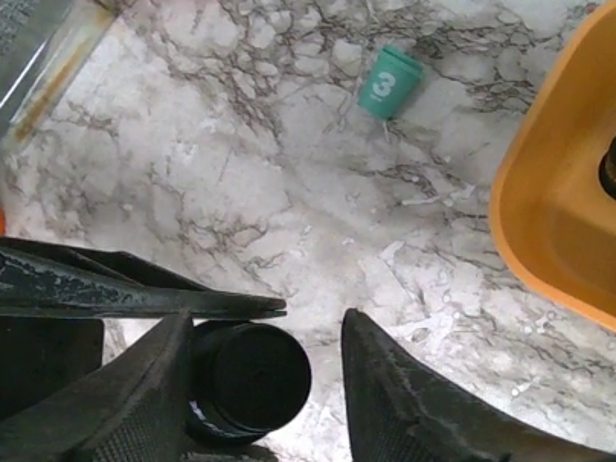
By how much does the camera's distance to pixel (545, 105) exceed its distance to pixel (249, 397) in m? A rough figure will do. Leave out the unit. 0.17
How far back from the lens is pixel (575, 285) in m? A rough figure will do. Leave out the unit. 0.32
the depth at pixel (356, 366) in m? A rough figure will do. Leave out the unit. 0.12
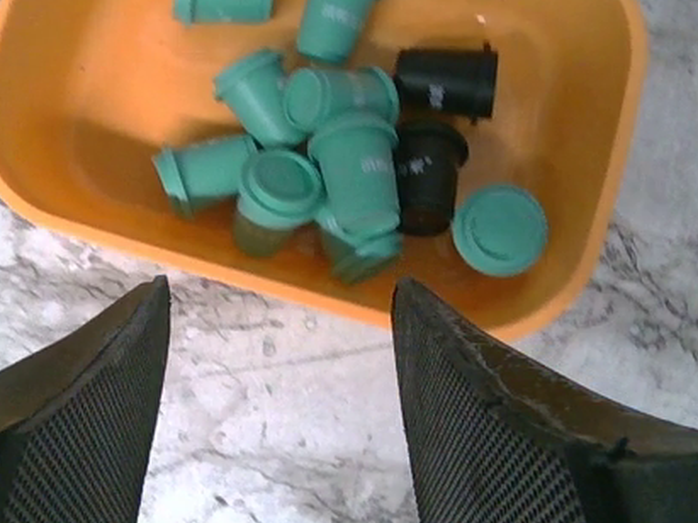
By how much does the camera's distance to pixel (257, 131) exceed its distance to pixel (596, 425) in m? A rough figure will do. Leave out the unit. 0.21
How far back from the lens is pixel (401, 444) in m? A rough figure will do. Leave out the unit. 0.31
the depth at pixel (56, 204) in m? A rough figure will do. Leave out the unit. 0.26
